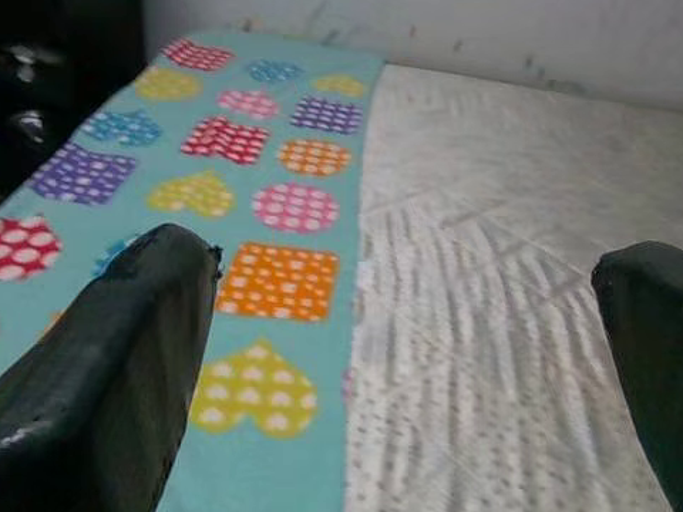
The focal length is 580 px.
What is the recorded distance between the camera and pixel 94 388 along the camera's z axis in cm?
6.0

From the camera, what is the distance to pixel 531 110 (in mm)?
1334

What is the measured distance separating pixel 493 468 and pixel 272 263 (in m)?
0.38

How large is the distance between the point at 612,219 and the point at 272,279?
603 millimetres

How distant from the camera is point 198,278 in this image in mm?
92

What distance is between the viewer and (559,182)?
1.06 m

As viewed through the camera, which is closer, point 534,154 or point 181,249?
point 181,249

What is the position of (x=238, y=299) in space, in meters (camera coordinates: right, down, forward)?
(-0.125, 0.053, 0.719)

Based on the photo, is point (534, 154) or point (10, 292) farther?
point (534, 154)

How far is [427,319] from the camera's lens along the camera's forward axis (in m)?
0.73

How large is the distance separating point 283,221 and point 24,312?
351mm

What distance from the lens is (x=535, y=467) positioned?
576 mm

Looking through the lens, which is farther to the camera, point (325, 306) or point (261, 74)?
point (261, 74)

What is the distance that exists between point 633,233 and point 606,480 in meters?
0.51

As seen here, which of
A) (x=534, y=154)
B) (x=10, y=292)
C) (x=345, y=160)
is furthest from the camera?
(x=534, y=154)

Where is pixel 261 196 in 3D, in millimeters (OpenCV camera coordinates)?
(-123, -91, 902)

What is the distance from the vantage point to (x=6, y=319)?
2.147 ft

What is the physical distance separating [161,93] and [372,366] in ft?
2.46

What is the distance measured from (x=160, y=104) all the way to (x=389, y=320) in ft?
2.16

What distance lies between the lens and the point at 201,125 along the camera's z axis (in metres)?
1.05

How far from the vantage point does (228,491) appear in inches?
20.51

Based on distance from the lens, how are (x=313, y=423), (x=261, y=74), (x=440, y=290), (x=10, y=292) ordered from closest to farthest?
(x=313, y=423)
(x=10, y=292)
(x=440, y=290)
(x=261, y=74)

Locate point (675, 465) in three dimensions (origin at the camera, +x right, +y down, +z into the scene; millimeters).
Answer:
(46, 29, 79)
